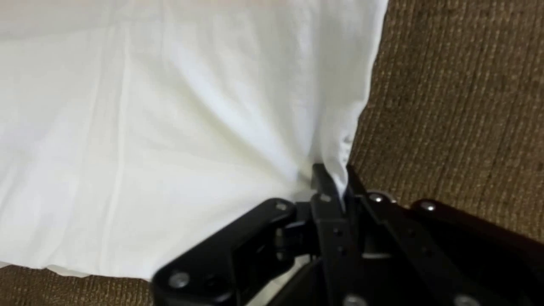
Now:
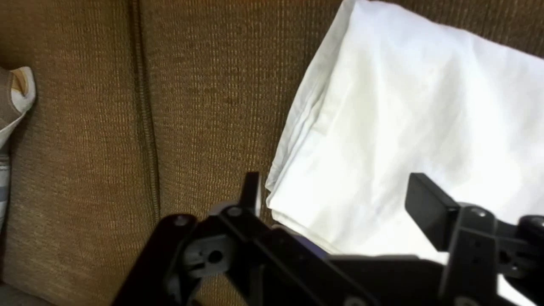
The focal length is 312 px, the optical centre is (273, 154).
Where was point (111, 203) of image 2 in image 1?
out of view
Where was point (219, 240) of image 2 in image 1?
on the gripper
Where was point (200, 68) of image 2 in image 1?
out of view
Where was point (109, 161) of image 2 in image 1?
out of view
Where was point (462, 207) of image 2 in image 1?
on the gripper
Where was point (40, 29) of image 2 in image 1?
out of view
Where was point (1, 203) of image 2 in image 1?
out of view
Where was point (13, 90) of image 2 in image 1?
out of view
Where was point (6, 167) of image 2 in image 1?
out of view
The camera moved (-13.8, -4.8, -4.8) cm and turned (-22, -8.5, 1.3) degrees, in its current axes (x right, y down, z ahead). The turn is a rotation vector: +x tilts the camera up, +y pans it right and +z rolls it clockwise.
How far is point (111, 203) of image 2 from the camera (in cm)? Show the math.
In image 1: out of view, so can't triangulate
Estimated depth ≈ 39.0 cm
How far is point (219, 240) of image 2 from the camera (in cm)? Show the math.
In image 1: it moves with the camera, so can't triangulate
Estimated depth ≈ 11.3 cm
